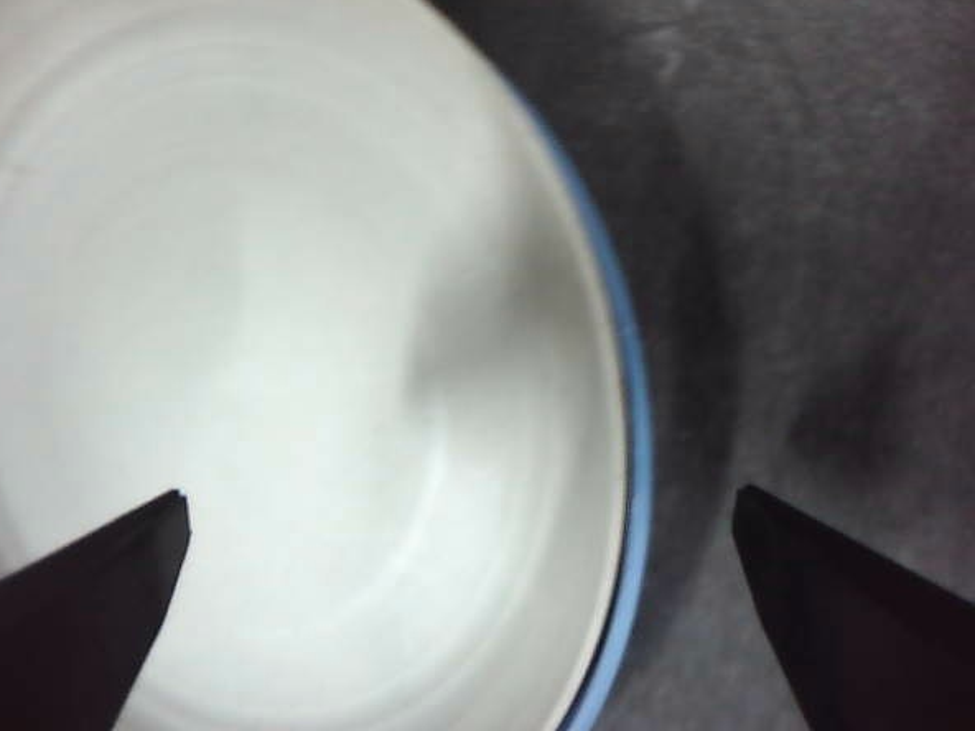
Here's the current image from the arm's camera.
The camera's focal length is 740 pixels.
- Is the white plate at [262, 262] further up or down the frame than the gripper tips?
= up
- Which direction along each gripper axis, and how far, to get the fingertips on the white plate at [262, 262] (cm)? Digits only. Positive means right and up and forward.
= (-5.0, 2.2, 7.5)
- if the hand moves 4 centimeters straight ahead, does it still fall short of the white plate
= yes
